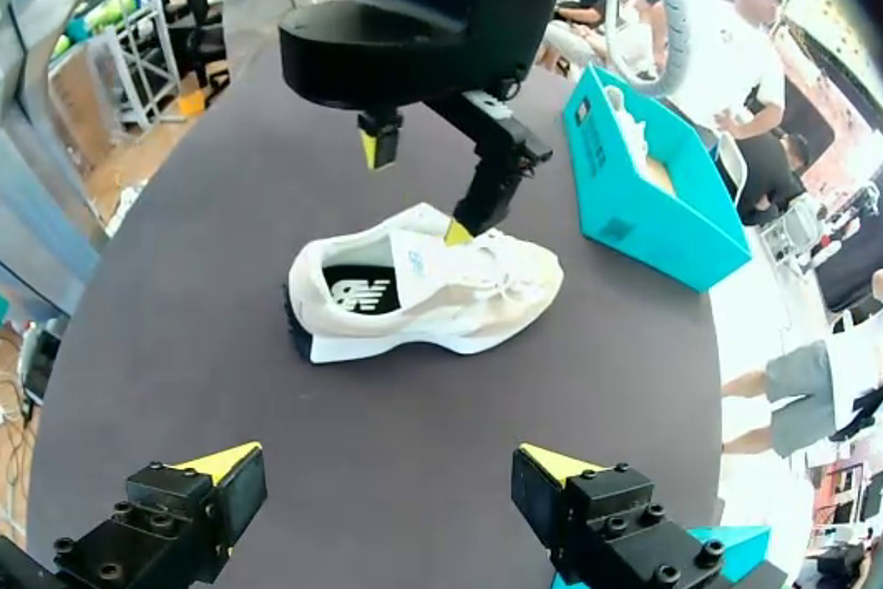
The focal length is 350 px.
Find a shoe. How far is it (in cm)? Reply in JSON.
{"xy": [425, 286], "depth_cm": 28.7}
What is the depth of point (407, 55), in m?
0.091
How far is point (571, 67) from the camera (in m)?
2.179
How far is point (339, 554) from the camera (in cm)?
27.3
